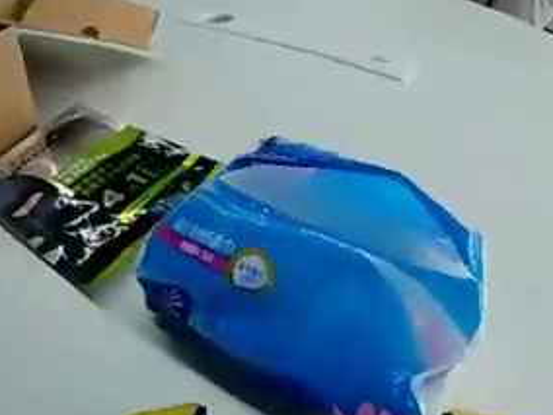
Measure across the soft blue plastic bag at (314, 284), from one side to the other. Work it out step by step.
Physical span ~ 9.3 cm
Opposite edges: (261, 377), (382, 169)
Span in the image = sqrt((382 - 261)**2 + (377 - 169)**2) = 241 px
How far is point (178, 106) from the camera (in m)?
0.311
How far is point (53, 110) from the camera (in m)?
0.291
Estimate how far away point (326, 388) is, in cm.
13.7
